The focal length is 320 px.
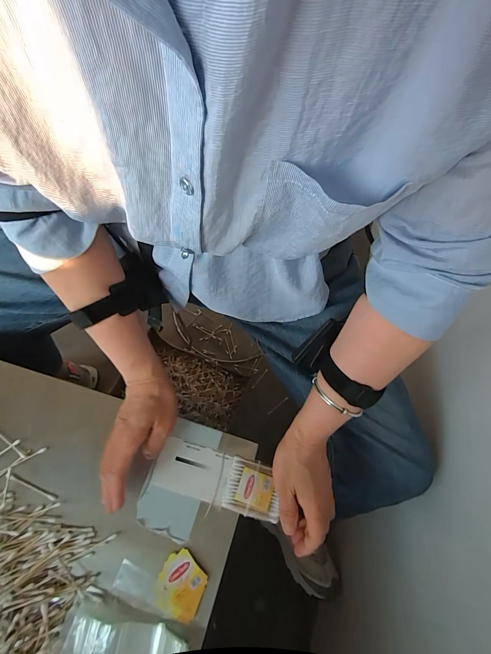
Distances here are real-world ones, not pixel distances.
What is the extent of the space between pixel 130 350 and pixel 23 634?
32.4 cm

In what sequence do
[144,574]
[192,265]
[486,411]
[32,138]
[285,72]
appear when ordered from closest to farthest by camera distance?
[285,72] → [32,138] → [192,265] → [144,574] → [486,411]

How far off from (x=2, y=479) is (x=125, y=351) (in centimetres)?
24.7

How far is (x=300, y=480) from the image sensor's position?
35.2 centimetres

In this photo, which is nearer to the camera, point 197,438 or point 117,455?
point 117,455

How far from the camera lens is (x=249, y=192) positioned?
0.211 m

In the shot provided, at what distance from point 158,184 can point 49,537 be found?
42.0 cm

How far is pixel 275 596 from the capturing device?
795mm

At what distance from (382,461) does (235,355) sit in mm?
553

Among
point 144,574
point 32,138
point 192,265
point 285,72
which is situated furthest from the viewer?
point 144,574

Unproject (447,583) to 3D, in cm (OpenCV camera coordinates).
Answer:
(42.2, 53.6, 67.5)

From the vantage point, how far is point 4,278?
0.436 metres

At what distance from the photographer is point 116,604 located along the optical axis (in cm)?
36.9

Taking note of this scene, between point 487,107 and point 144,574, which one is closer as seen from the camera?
point 487,107

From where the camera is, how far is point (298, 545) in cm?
37.6

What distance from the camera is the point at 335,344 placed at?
358mm

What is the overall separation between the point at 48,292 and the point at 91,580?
0.367m

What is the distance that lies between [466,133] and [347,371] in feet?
0.732

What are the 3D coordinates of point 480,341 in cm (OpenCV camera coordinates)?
(47.4, 2.9, 65.1)

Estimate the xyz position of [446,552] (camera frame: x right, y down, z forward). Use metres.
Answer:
(0.427, 0.479, 0.686)

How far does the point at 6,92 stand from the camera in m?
0.181

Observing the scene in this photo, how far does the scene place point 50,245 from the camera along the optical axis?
30.3 centimetres

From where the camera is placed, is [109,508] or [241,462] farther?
[241,462]
